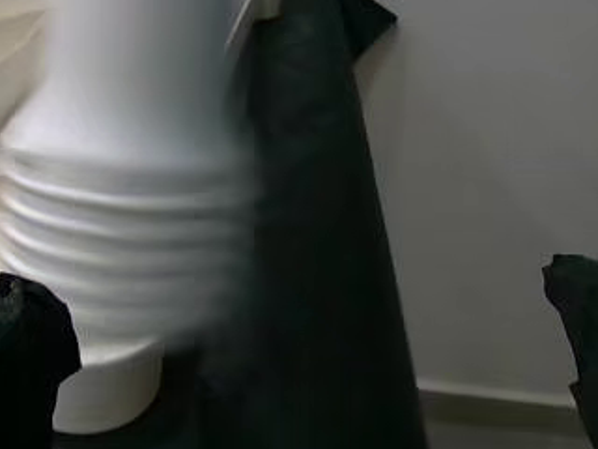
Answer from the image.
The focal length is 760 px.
the spot at (210, 403) distance to camera = 26.1 cm
the spot at (227, 382) distance to camera = 27.0 cm
Euclidean distance the spot at (569, 268) to the spot at (227, 382) = 18.5 cm
the spot at (219, 51) distance from lens = 22.9 cm
closer to camera (the spot at (15, 158) vs the spot at (266, 101)) = The spot at (15, 158)
the spot at (238, 386) observed depth = 26.9 cm
depth at the spot at (569, 268) = 10.3 cm
